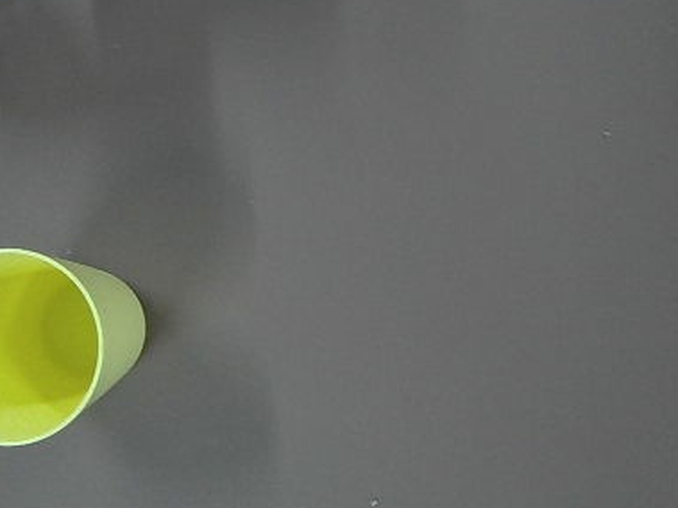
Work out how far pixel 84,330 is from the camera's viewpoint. It's roughly 0.411 meters from the lens.
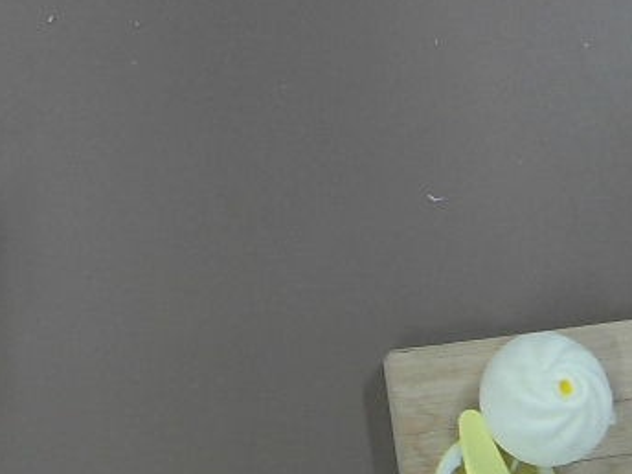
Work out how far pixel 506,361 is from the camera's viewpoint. It's roughly 0.322 meters from the lens.
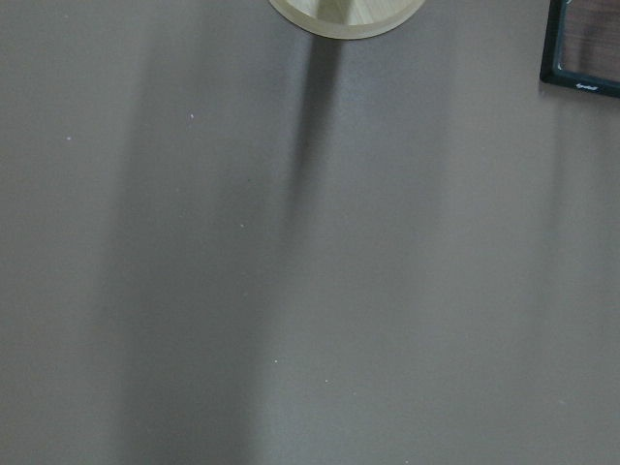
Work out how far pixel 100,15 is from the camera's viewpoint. It's roughly 0.348 meters from the lens.
